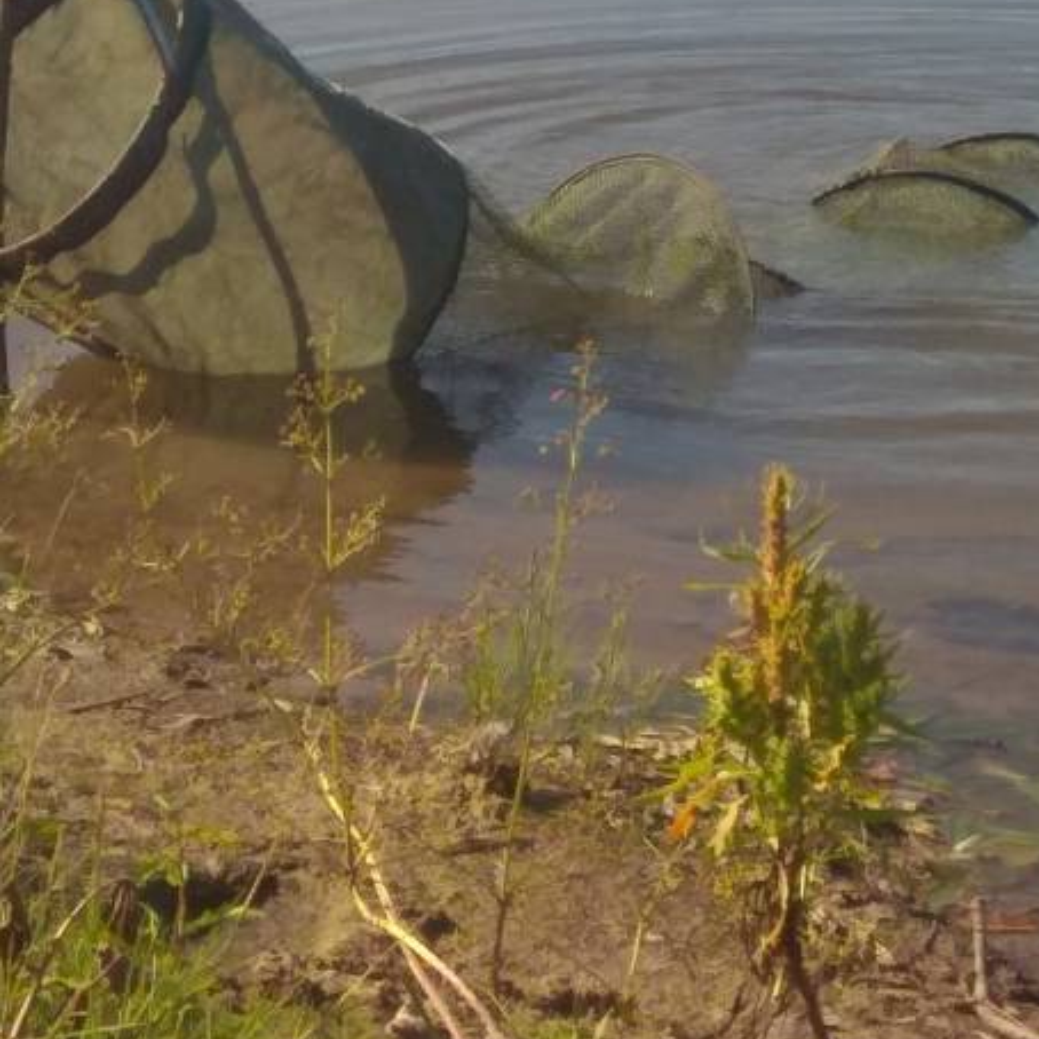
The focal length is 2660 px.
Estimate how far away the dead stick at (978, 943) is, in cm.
416.4
